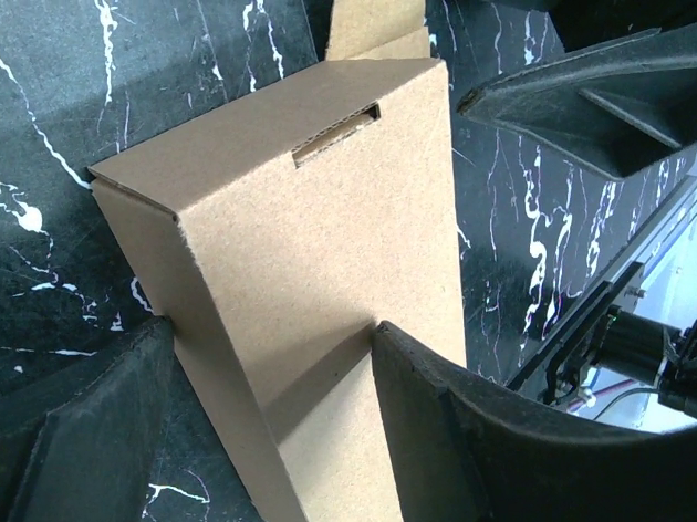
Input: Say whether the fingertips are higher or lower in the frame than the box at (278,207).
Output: lower
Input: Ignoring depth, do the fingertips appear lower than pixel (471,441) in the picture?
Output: no
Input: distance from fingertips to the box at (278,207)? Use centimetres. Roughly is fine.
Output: around 5 centimeters
